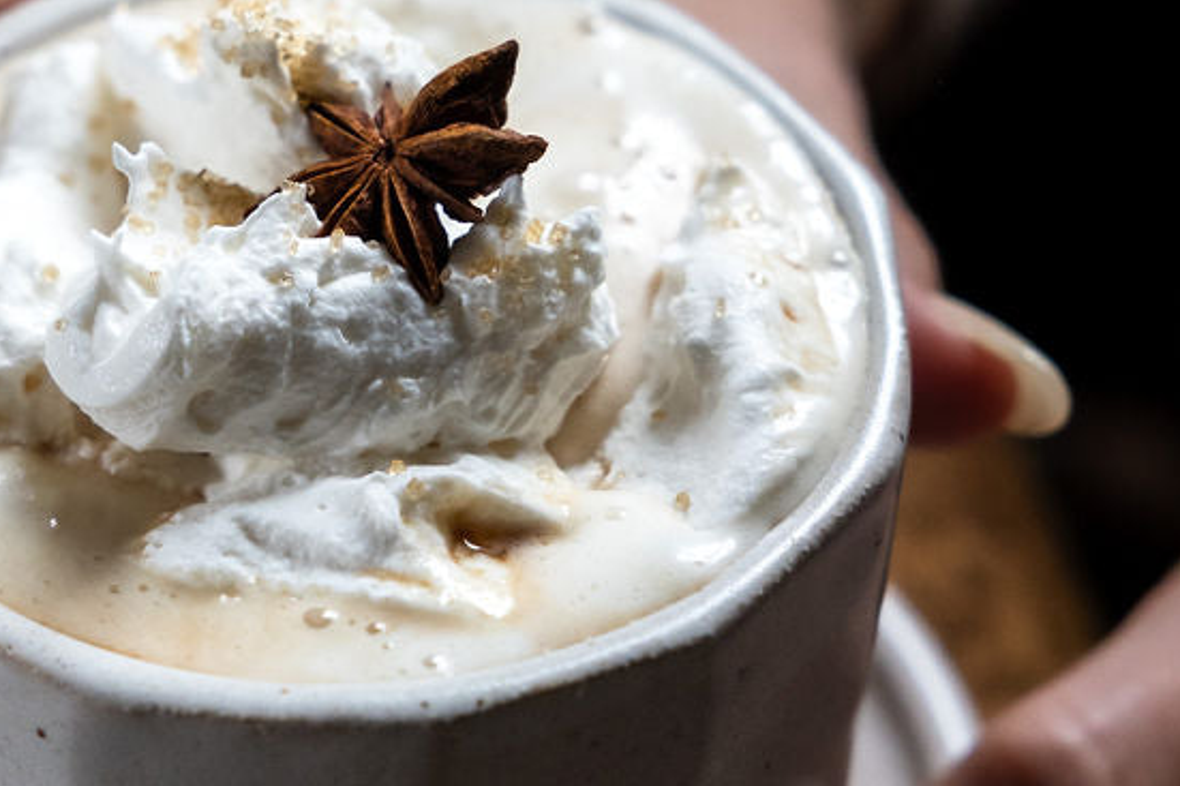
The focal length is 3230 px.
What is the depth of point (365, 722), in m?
0.269
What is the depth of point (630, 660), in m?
0.274
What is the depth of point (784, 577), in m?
0.281
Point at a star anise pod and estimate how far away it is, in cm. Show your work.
Position in the image: (418, 163)
Edges: (326, 234), (519, 56)
Span in the image = sqrt((519 - 326)^2 + (234 - 56)^2) = 263 px
Real span: about 2.4 cm
Depth = focal length * real span / span in the image = 3230 * 2.4 / 263 = 29.5 cm
